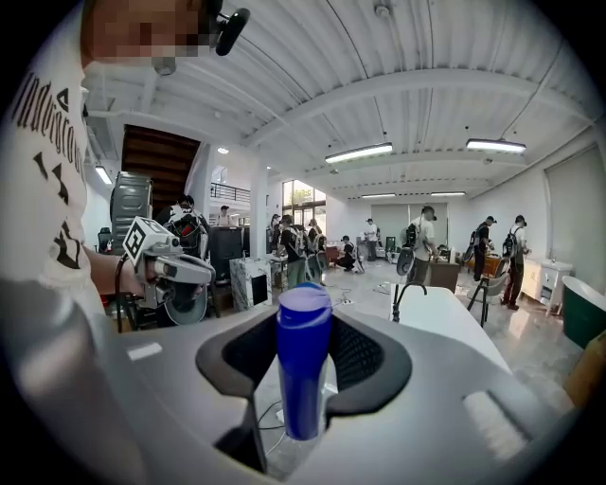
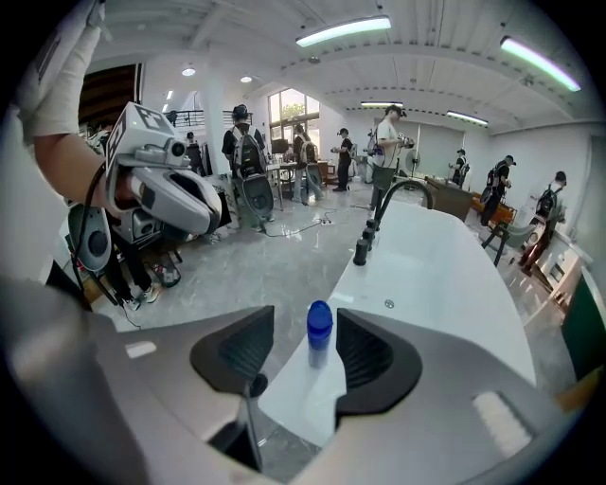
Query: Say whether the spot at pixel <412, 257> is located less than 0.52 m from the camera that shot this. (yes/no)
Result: no
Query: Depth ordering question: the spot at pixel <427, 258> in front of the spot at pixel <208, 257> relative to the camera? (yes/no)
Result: yes
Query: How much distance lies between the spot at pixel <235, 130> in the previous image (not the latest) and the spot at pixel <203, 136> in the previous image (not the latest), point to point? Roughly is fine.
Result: 0.6 m
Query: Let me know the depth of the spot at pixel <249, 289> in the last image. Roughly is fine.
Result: 1.1 m
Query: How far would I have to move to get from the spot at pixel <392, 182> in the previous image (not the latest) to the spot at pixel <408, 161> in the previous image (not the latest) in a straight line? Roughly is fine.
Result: 2.0 m
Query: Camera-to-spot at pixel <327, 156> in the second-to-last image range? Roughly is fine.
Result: 2.4 m
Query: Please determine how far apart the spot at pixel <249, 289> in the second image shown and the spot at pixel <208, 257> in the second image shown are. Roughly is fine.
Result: 0.8 m
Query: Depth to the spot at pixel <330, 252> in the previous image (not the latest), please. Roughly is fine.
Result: 4.7 m
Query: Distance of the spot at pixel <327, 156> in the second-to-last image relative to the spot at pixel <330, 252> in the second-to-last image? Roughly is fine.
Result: 3.1 m
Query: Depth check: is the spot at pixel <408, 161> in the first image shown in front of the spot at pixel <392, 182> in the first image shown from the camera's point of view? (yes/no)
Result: yes
